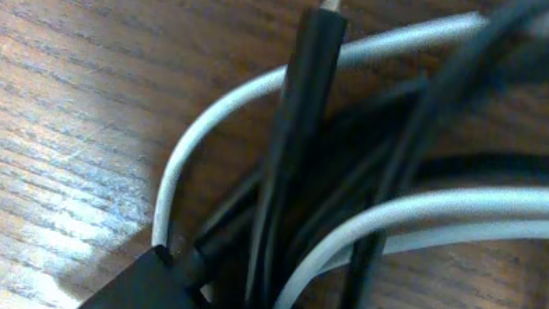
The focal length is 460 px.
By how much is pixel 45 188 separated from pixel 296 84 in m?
0.054

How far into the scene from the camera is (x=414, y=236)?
90 millimetres

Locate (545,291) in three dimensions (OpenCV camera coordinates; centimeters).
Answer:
(5.6, 2.8, 9.5)

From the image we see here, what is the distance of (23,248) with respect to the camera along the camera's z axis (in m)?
0.091

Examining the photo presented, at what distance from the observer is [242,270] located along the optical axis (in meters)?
0.088

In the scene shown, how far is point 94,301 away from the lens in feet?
0.278

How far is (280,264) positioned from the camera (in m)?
0.083

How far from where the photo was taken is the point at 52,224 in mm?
90

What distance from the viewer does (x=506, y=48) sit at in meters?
0.078

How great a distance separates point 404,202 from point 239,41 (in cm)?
4.1

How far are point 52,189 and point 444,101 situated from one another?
75 millimetres

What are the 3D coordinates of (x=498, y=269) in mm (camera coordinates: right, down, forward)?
(46, 23, 93)

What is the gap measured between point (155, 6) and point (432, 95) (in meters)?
0.050

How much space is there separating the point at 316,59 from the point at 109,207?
0.050m

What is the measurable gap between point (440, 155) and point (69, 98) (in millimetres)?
70

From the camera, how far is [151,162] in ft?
0.286

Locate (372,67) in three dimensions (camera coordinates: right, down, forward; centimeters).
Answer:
(1.7, -1.5, 8.2)

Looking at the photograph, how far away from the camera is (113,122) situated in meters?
0.085
